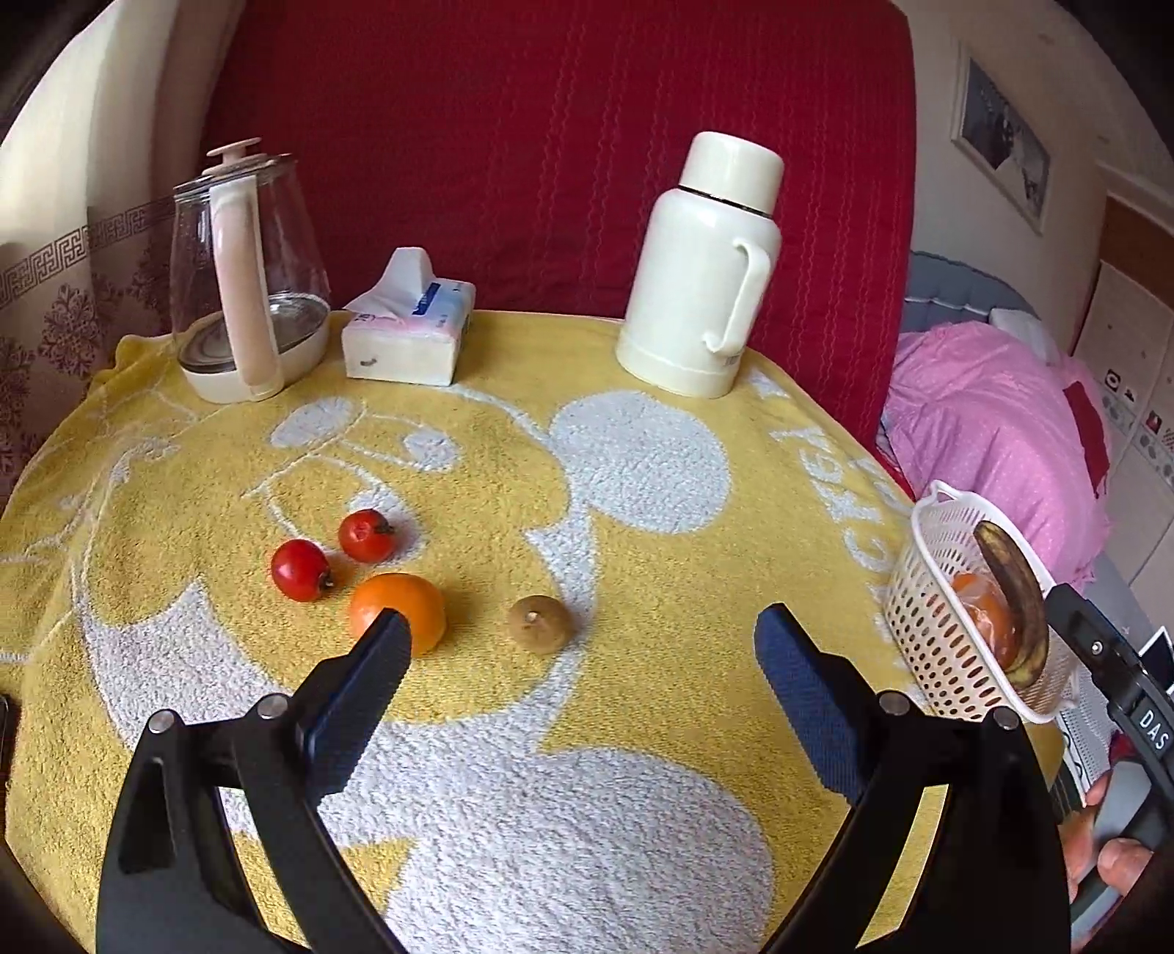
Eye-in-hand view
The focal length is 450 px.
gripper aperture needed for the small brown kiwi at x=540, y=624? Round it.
The real width of the small brown kiwi at x=540, y=624 is roughly 3 centimetres.
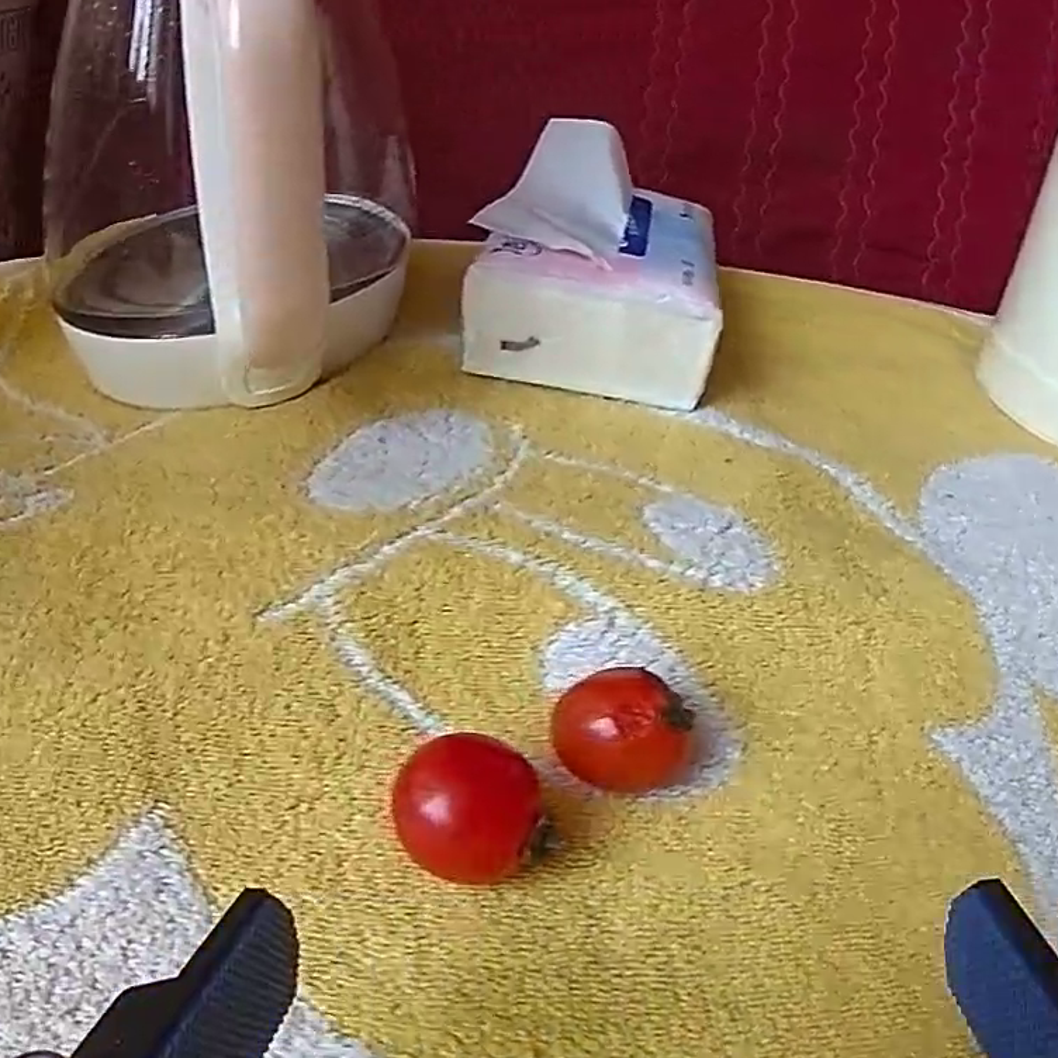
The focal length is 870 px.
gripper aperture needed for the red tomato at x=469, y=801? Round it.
The real width of the red tomato at x=469, y=801 is roughly 3 centimetres.
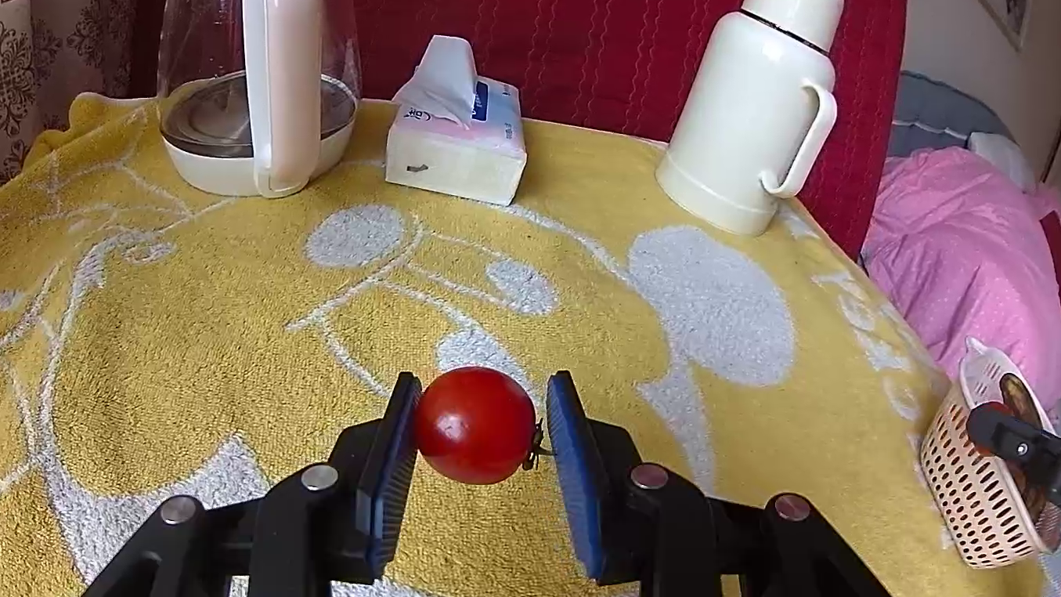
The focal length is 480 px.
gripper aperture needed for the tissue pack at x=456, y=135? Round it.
The real width of the tissue pack at x=456, y=135 is roughly 9 centimetres.
